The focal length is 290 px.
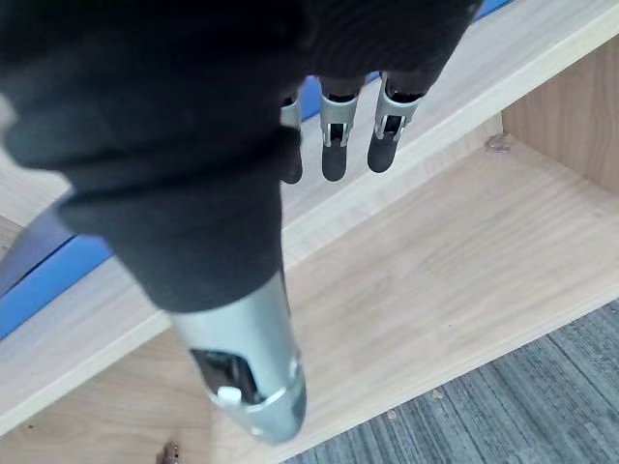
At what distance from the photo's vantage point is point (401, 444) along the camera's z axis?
1.433 ft

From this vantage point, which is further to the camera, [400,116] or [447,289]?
[447,289]

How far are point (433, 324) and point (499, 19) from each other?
0.34 meters

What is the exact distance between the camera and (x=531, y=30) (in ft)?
0.56

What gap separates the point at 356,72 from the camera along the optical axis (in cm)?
7.0

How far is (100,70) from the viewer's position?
3.5cm

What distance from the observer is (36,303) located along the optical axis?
0.31 meters

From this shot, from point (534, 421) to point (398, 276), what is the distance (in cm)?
25.4

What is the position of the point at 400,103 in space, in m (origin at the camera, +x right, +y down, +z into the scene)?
(0.042, -0.059, 0.123)

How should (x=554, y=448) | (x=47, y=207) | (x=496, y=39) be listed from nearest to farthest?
1. (x=496, y=39)
2. (x=554, y=448)
3. (x=47, y=207)

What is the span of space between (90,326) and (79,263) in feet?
0.28

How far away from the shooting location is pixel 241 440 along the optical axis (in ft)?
1.55

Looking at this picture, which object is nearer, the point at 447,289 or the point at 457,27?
the point at 457,27

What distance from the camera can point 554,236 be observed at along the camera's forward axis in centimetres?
37.7

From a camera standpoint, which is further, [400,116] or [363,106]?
[363,106]

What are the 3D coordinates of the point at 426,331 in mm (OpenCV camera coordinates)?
(172, 122, 402)

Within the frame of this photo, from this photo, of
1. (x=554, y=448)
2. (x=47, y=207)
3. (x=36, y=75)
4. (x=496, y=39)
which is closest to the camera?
(x=36, y=75)

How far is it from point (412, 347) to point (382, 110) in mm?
359

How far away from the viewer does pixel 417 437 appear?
1.418 ft

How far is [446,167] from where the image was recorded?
50.3 centimetres

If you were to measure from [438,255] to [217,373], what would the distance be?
0.43 m

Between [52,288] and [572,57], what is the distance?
45.7cm

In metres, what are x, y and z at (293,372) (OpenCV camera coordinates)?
(-0.002, 0.034, 0.076)
